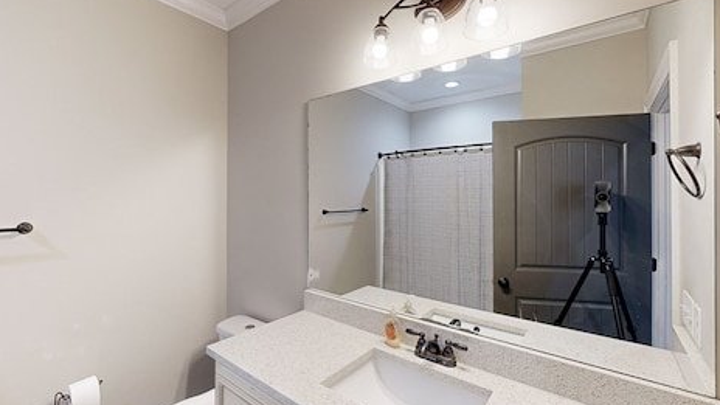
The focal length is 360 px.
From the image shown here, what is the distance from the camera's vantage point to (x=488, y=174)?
4.18ft

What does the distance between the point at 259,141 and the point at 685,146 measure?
1742 millimetres

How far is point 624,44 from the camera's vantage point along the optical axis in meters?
1.01

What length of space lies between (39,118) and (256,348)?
52.1 inches

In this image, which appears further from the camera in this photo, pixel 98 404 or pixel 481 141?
pixel 98 404

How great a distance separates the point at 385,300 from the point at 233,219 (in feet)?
3.67

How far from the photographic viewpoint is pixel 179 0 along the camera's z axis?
6.18 feet

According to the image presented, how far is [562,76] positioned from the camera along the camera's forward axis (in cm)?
112

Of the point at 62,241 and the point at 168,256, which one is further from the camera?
the point at 168,256

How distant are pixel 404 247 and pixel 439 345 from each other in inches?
15.8

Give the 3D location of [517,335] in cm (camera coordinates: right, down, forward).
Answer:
(50, 43, 119)

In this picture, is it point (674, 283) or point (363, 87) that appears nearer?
point (674, 283)

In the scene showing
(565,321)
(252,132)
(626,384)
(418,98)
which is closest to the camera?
(626,384)

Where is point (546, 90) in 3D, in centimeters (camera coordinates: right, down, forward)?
(58, -35, 115)

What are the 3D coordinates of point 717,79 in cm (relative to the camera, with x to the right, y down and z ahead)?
(79, -28, 83)

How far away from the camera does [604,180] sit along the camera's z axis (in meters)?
1.08

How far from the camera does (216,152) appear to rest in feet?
6.94

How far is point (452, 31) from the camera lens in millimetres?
1274

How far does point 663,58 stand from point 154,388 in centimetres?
245

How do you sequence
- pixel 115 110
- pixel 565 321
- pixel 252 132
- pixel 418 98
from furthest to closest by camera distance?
1. pixel 252 132
2. pixel 115 110
3. pixel 418 98
4. pixel 565 321

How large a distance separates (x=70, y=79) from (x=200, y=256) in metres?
1.06

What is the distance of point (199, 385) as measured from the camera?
2053mm

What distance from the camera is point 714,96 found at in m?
0.84
